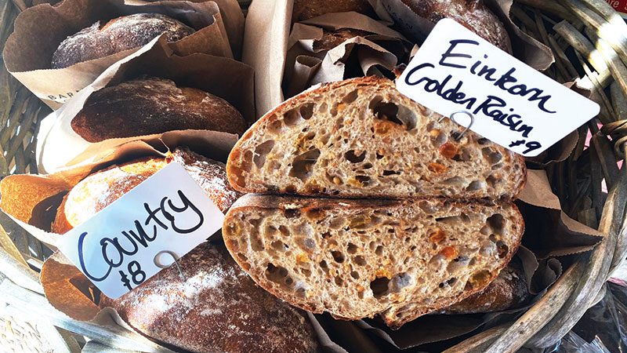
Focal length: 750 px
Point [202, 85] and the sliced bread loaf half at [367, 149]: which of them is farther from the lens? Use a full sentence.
Of point [202, 85] and the sliced bread loaf half at [367, 149], the camera is farther from point [202, 85].
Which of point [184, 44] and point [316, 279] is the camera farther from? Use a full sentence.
Between point [184, 44] and point [316, 279], the object deeper in the scene is point [184, 44].
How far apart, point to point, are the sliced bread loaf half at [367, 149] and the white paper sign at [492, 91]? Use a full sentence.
From the sliced bread loaf half at [367, 149] to the white paper sign at [492, 91] it is 9.3 centimeters.
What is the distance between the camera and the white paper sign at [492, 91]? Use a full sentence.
The camera sees the white paper sign at [492, 91] at a depth of 49.4 centimeters.
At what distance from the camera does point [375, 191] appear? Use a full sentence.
From the look of it, point [375, 191] is 54.6 centimeters from the camera.
